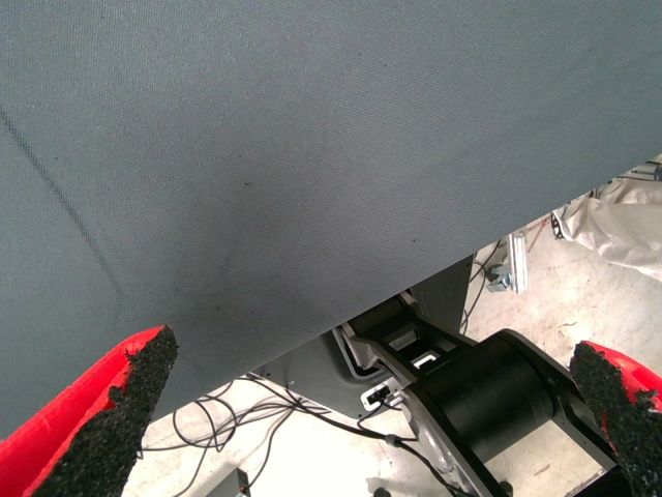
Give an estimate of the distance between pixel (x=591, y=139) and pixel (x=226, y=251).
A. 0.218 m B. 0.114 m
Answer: A. 0.218 m
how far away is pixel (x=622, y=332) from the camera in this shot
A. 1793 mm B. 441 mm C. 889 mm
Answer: A. 1793 mm
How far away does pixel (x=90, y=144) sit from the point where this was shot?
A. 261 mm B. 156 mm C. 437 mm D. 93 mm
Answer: B. 156 mm
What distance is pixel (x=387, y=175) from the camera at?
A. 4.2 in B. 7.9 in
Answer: B. 7.9 in
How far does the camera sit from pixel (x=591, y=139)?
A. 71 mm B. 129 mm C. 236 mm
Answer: C. 236 mm
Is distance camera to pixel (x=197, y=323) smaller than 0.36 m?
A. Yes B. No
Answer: A. Yes
